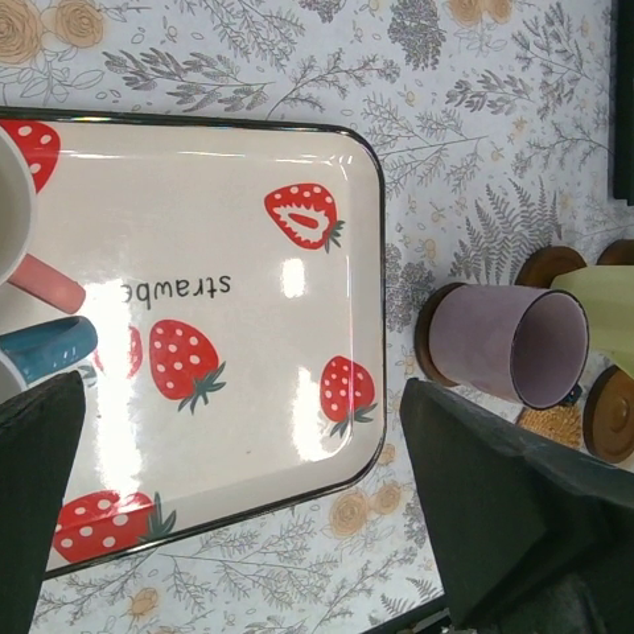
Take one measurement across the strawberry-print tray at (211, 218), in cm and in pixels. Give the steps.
Real span ≈ 26.7 cm
Edge pixels: (182, 119), (232, 520)
Span in the image = √((232 - 182)² + (520 - 119)²) = 404 px
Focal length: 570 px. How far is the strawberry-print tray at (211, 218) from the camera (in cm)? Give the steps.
Depth = focal length × real span / span in the image = 570 × 26.7 / 404 = 37.7 cm
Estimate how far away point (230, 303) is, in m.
0.38
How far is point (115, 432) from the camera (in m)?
0.36
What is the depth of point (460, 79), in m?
0.47
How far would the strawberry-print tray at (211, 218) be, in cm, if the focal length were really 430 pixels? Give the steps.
Depth = focal length × real span / span in the image = 430 × 26.7 / 404 = 28.4 cm
